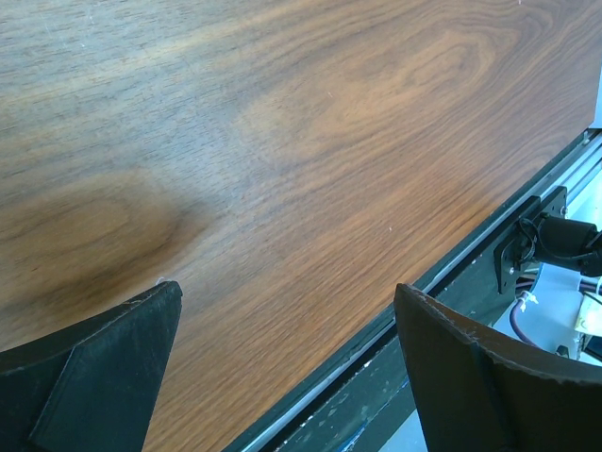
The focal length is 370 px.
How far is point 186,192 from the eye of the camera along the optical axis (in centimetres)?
18.6

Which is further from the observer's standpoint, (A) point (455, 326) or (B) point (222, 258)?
(B) point (222, 258)

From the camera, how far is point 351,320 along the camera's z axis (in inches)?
11.63

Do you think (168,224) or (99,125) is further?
(168,224)

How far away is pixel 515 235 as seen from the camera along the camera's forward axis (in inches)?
17.86

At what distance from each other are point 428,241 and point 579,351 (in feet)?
2.759

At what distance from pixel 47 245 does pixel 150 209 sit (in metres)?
0.044

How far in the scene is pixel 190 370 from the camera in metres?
0.211

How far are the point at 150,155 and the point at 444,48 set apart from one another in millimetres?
247

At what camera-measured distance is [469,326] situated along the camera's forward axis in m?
0.098

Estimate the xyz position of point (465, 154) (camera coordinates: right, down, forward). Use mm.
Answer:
(158, -69, 349)

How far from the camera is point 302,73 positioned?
0.699ft

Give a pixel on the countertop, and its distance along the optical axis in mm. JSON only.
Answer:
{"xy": [310, 142], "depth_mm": 229}

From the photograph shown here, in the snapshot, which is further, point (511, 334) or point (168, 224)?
point (511, 334)

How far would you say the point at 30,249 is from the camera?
0.150 metres

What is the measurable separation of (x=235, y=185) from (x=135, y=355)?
0.114 meters

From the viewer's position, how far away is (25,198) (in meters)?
0.146

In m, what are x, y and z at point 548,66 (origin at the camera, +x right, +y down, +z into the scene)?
(0.290, -0.186, 0.422)
